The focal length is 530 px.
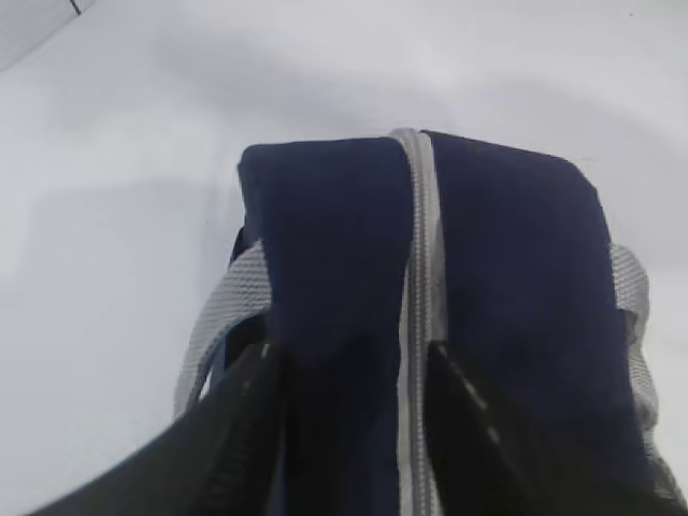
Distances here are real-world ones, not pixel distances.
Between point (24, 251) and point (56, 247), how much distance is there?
21mm

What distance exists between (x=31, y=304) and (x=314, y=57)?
268 mm

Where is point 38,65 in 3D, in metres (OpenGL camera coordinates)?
(-0.232, 0.133, -0.405)

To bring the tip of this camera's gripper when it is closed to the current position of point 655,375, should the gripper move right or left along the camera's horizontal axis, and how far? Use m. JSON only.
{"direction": "right", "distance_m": 0.199}

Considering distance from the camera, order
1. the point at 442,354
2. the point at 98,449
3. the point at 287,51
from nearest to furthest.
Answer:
the point at 442,354, the point at 98,449, the point at 287,51

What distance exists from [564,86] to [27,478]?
18.17 inches

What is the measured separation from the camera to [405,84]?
41.3 centimetres

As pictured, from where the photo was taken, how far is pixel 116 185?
1.224ft

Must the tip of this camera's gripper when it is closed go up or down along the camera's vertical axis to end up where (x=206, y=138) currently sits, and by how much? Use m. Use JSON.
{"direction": "up", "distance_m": 0.111}

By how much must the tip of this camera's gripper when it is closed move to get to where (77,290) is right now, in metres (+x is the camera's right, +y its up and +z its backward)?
(-0.179, 0.002, -0.232)

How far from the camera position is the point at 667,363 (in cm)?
34.9

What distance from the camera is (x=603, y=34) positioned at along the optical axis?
44.4cm

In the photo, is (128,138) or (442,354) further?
(128,138)

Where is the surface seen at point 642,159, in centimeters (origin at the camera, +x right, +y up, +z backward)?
(22.4, 6.1, -40.2)

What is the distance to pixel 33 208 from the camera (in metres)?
0.366

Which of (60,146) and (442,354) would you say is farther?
(60,146)

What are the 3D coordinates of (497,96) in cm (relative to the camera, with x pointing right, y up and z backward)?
(12.0, 11.4, -41.8)

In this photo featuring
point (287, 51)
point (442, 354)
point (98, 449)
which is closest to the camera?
point (442, 354)

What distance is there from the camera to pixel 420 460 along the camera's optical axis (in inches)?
4.56

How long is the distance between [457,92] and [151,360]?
296 mm

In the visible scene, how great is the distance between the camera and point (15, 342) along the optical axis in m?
0.342

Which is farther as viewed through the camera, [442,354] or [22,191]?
[22,191]

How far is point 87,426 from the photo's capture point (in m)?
0.325

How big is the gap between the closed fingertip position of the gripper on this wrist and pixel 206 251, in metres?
0.259

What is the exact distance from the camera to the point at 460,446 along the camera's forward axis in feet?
0.299

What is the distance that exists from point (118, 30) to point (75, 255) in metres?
0.185

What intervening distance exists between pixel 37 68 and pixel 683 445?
0.518m
